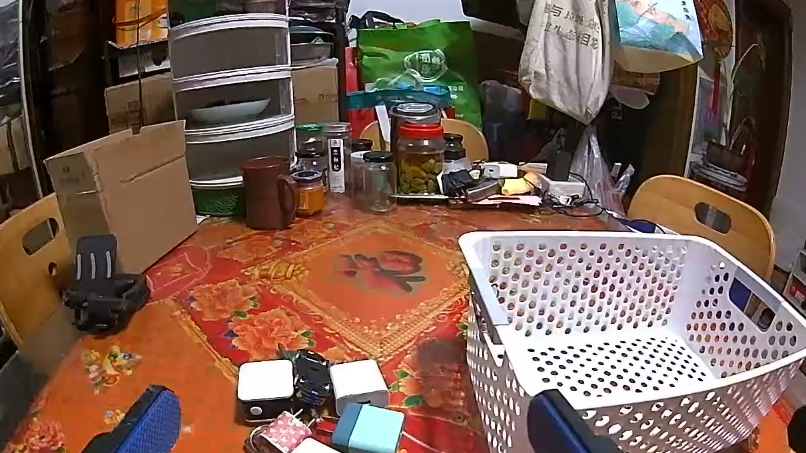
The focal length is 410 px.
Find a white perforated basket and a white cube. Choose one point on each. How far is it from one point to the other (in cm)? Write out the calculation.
White perforated basket: pixel (659, 336), depth ≈ 37.0 cm
White cube: pixel (356, 381), depth ≈ 33.1 cm
Gap across the image ≈ 34.9 cm
Depth gap = 37.0 - 33.1 = 3.9 cm
Total distance = √(gap across the image² + depth gap²) = √(34.9² + 3.9²) = 35.1 cm
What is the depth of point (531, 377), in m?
0.186
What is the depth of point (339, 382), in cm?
32.9
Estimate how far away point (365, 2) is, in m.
1.306
